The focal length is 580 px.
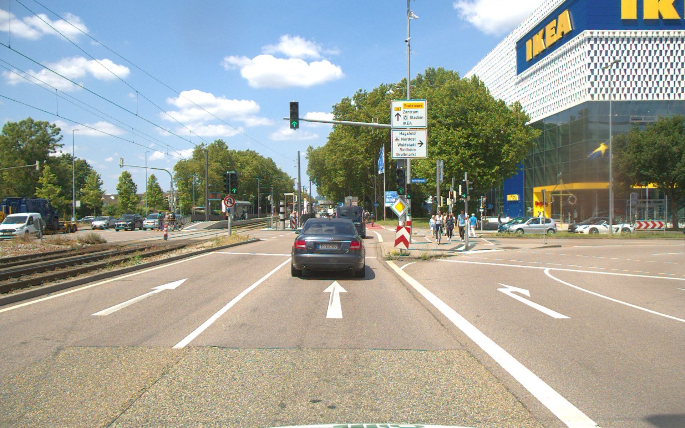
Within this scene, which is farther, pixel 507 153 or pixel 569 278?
pixel 507 153

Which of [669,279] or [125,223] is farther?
[125,223]

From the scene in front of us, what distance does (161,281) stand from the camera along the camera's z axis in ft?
41.8

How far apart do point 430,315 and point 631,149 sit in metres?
57.3

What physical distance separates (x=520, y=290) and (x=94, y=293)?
842 centimetres

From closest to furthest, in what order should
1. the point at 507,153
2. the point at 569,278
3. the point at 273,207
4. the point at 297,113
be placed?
the point at 569,278 < the point at 297,113 < the point at 273,207 < the point at 507,153

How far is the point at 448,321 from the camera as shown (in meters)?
8.26

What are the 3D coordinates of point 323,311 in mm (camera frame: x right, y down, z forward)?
(-392, 1510, 9059)

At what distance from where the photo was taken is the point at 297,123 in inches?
990

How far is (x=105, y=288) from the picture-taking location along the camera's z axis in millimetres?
11388

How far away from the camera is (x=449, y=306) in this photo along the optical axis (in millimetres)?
9628

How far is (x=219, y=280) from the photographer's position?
13036 mm

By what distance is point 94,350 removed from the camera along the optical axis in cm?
640

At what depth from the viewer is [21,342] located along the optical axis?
6705 mm

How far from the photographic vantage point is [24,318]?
8267 millimetres

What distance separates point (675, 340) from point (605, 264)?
14323 millimetres

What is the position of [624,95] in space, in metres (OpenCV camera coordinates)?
(35.78, -14.23, 74.56)

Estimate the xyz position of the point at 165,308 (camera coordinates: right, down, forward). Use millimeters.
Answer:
(-2912, 1485, 9158)

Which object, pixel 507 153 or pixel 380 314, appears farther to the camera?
pixel 507 153

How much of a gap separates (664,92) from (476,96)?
2810cm

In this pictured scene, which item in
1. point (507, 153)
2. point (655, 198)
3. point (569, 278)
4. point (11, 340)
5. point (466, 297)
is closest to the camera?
point (11, 340)

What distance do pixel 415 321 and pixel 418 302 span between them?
188 cm

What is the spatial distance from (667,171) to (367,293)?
184ft
